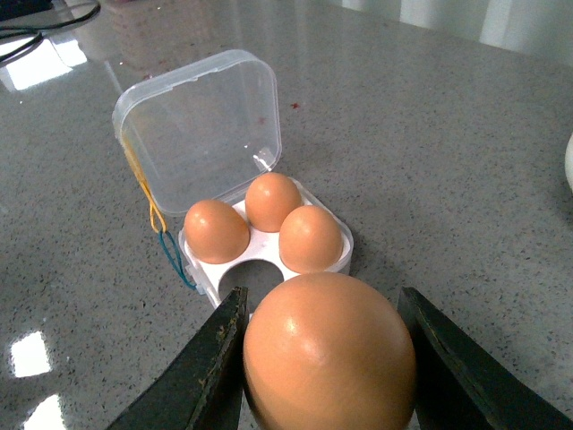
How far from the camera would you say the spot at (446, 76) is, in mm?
429 millimetres
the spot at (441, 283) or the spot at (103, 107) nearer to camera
The spot at (441, 283)
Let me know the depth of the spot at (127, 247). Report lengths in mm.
300 millimetres
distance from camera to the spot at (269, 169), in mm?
282 millimetres
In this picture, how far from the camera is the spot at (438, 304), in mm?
226 millimetres
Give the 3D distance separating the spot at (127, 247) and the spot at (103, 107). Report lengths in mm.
292 millimetres
